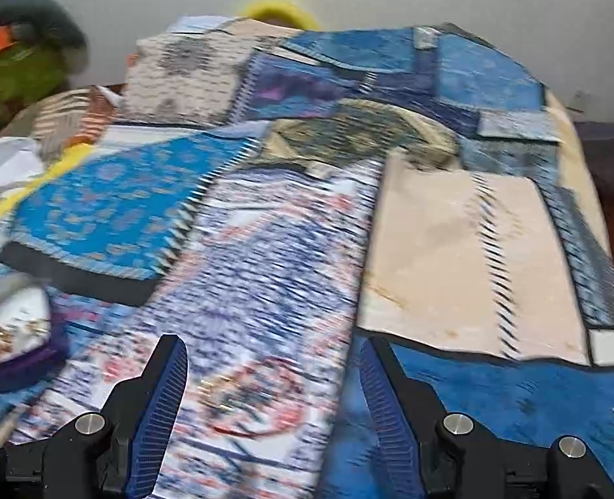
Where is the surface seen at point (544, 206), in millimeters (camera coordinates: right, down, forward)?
(225, -39, 334)

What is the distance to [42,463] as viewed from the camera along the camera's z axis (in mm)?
60

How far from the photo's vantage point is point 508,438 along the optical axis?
175mm

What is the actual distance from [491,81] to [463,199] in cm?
41.9

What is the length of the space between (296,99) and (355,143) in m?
0.232

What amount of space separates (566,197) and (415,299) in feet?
0.798

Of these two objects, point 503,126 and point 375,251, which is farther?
point 503,126

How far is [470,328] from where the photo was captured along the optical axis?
239mm

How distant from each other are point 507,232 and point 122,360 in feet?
1.008

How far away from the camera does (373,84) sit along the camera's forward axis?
655mm

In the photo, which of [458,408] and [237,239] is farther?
[237,239]

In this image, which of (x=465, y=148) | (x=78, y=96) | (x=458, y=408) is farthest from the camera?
(x=78, y=96)

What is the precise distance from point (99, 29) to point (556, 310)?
1.850 metres

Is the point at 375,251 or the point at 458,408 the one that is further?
the point at 375,251

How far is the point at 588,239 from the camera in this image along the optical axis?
0.304 m

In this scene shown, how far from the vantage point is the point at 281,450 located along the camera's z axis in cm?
17.7

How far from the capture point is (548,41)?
1.178 m

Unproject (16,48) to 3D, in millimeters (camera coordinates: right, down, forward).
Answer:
(-1143, -814, 1159)

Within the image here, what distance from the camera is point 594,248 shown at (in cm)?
29.5

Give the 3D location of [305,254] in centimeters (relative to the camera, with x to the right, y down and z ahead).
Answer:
(-0.1, 0.3, 26.5)

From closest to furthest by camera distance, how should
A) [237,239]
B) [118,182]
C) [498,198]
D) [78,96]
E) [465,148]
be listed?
1. [237,239]
2. [498,198]
3. [118,182]
4. [465,148]
5. [78,96]

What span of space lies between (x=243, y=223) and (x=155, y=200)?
103mm

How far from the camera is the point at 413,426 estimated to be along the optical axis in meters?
0.077
